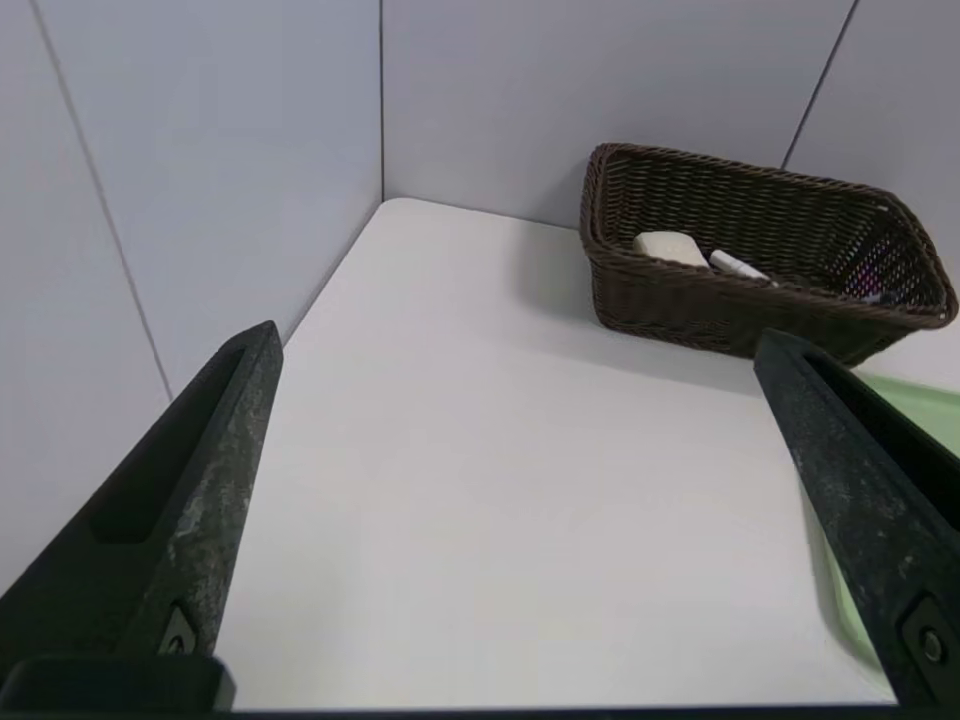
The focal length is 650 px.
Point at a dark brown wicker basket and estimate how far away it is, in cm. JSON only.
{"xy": [827, 233], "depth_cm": 62.4}
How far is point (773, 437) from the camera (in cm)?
50.2
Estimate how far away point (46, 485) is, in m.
0.301
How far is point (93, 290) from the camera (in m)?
0.307
